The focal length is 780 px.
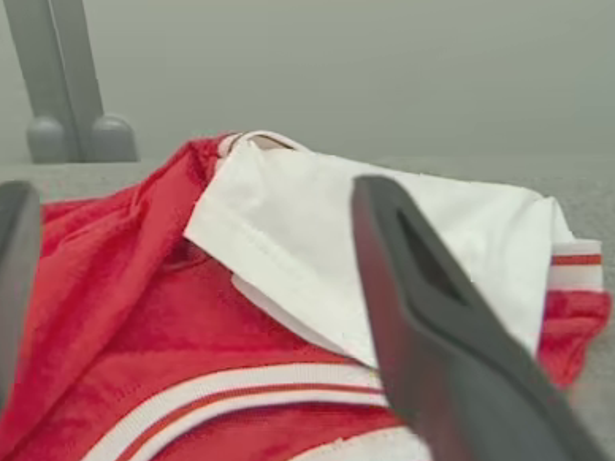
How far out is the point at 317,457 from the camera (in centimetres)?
24.9

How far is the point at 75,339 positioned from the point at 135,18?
459mm

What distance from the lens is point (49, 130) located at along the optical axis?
0.718m

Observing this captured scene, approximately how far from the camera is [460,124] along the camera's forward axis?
703mm

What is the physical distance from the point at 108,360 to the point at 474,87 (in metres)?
0.497

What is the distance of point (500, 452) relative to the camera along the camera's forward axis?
2.95 inches

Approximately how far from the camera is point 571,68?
0.669 m

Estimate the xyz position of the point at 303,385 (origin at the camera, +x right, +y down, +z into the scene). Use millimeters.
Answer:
(-2, 50, 265)

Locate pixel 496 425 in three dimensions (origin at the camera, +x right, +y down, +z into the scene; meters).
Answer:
(0.017, 0.017, 0.077)

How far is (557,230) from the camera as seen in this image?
30.0 cm

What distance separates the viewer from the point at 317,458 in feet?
0.817

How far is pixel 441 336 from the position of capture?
86mm

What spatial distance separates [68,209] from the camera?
1.000 feet

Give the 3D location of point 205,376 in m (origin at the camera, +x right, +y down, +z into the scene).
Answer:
(-0.034, 0.048, 0.265)
